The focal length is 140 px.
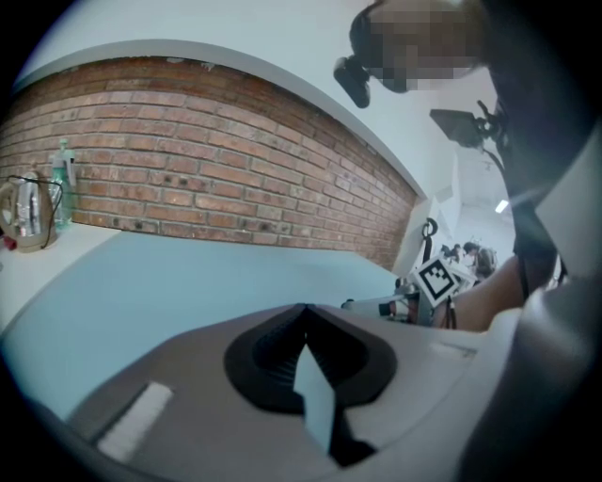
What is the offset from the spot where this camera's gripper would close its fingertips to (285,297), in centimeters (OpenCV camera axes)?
(-5.2, 10.4, 24.2)

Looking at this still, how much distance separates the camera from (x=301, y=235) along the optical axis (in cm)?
69.3

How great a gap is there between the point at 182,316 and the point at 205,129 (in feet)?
1.813

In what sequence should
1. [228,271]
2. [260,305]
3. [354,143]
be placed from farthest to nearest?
1. [354,143]
2. [228,271]
3. [260,305]

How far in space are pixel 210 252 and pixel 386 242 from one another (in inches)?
50.79

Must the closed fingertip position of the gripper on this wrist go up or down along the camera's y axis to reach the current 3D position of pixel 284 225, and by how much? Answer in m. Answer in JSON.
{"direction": "up", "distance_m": 0.101}

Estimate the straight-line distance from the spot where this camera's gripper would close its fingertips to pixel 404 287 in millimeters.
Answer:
199

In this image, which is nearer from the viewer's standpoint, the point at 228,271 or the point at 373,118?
the point at 228,271

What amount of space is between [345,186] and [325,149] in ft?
0.752

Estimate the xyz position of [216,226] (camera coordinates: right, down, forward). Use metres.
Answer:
(-0.321, -0.037, 0.490)

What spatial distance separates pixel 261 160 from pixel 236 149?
103 millimetres

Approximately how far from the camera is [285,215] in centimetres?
61.7

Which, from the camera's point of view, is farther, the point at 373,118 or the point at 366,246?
the point at 366,246

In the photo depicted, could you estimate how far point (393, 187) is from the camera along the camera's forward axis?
98.4 cm

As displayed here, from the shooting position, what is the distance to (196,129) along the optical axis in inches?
13.69

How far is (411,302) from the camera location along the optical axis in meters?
0.186

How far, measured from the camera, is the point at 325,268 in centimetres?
57.2

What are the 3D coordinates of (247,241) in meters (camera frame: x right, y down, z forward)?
(-0.225, 0.022, 0.568)

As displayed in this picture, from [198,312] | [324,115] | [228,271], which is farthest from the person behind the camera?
[324,115]

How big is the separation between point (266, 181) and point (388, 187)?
2.944 feet

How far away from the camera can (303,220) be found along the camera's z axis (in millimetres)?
672

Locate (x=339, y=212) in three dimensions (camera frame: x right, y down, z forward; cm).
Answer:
(20.3, -13.2, 76.8)

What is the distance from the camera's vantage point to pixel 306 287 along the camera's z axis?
41.5cm

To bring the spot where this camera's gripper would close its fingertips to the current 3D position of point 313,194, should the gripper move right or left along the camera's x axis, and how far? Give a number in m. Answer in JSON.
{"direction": "right", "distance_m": 0.045}

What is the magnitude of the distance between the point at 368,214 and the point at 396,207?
0.422 m

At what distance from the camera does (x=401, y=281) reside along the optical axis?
0.232 metres

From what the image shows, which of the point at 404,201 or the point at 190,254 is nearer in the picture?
the point at 190,254
